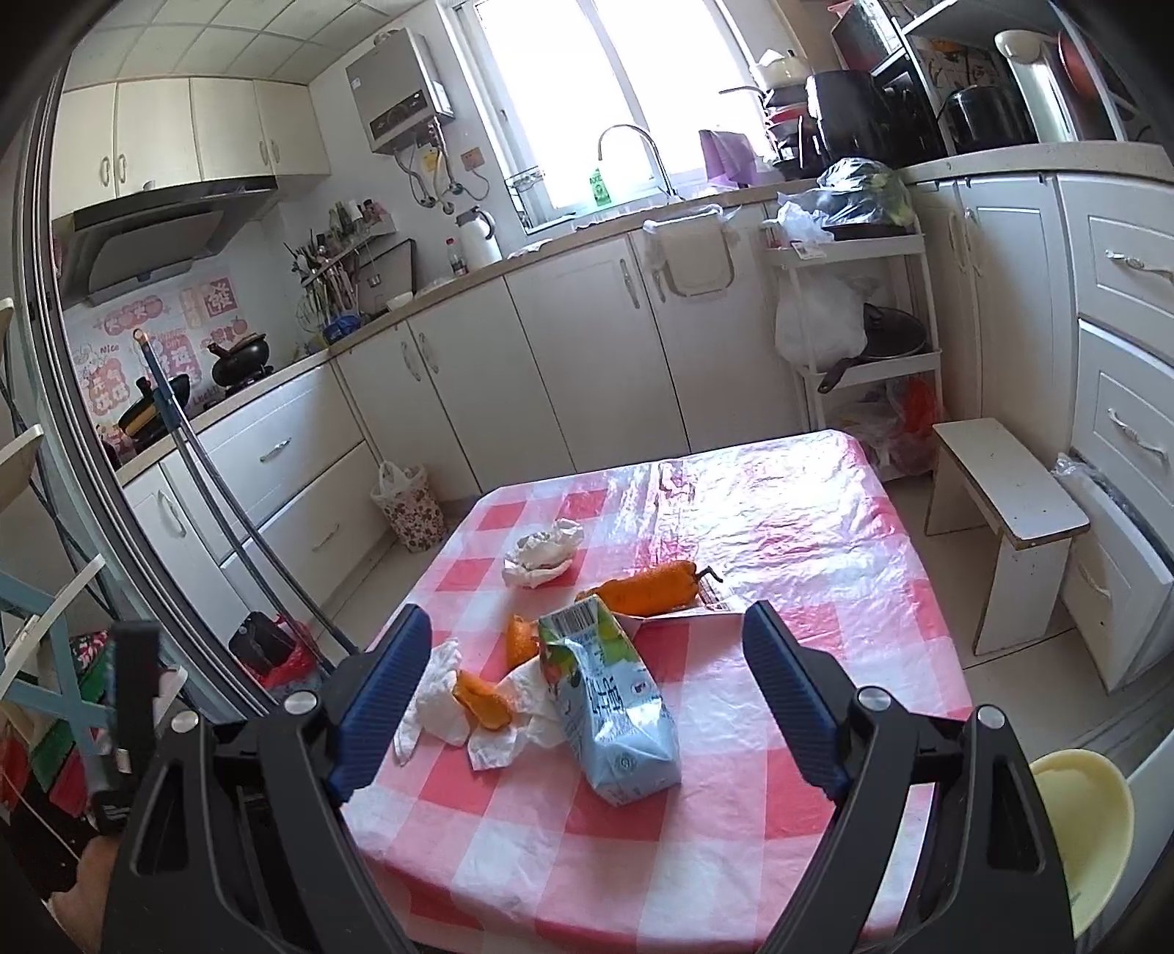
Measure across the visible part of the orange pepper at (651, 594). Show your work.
Real size ≈ 3.6 cm
Opposite edges: (644, 570), (657, 615)
Size in pixels = √((657 - 644)² + (615 - 570)²) = 47 px
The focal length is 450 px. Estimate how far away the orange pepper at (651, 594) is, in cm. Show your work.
Distance = focal length × real size / size in pixels = 450 × 3.6 / 47 = 34.5 cm
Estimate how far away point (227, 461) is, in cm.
98.4
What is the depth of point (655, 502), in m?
0.485
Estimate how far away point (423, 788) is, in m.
0.247
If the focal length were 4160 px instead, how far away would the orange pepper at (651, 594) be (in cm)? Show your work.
Distance = focal length × real size / size in pixels = 4160 × 3.6 / 47 = 318.6 cm
